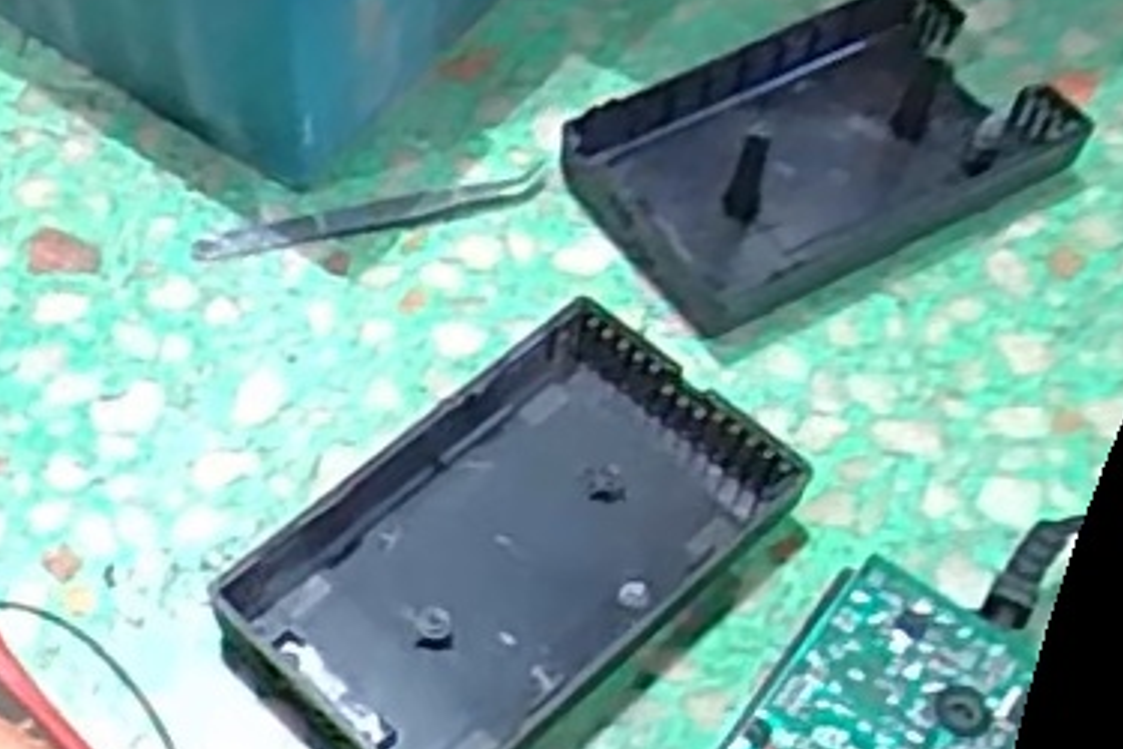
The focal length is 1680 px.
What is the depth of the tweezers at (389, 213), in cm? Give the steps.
Edges: (192, 251), (544, 185)
Real size parallel to the image plane: about 11.7 cm
Apparent size = sqrt((544 - 192)^2 + (251 - 185)^2) = 358 px
Distance from the camera = focal length * real size / apparent size = 1680 * 11.7 / 358 = 54.9 cm
